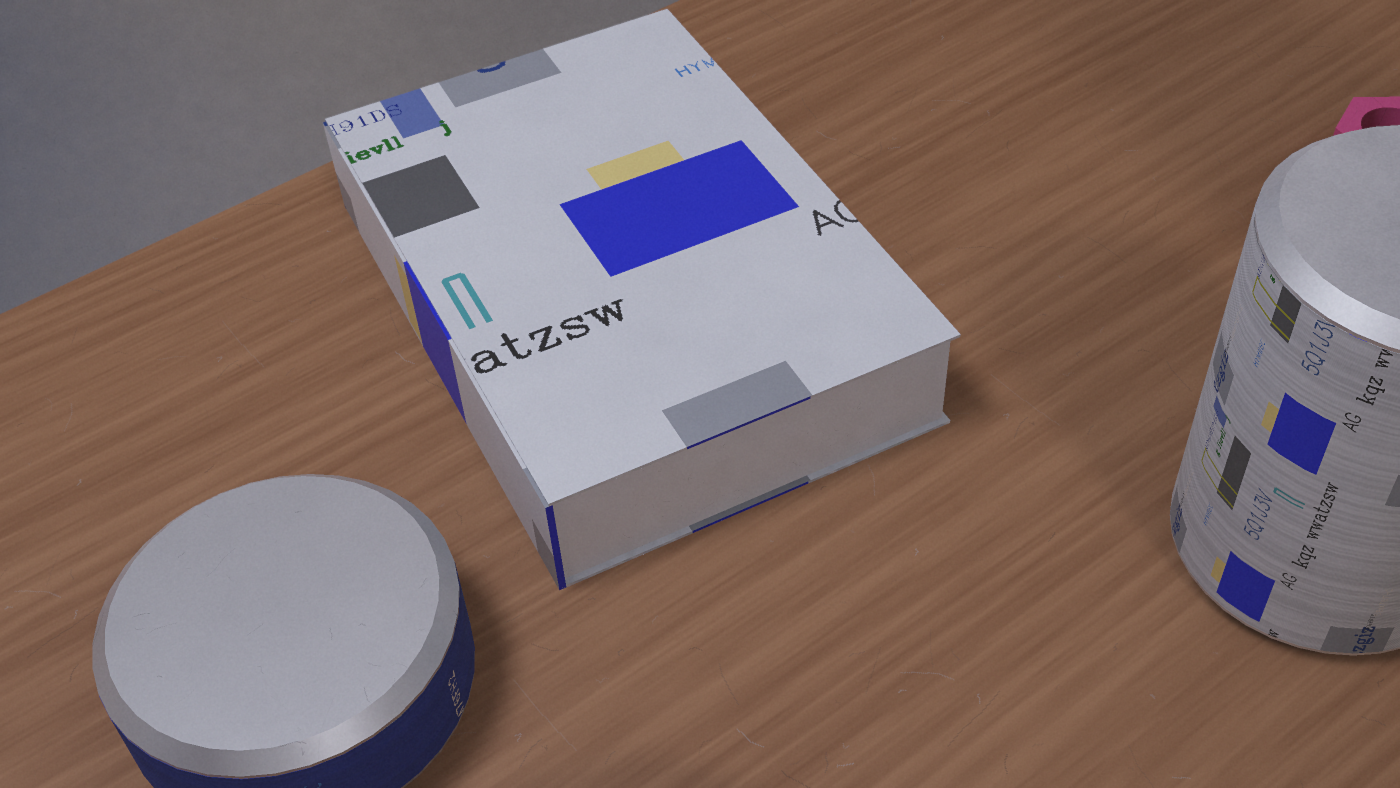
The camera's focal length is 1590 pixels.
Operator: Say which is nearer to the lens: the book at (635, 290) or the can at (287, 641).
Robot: the can
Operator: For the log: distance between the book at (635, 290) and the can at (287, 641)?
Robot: 13.6 cm
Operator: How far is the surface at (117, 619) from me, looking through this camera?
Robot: 36.7 cm
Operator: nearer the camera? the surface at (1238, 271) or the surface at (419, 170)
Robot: the surface at (1238, 271)
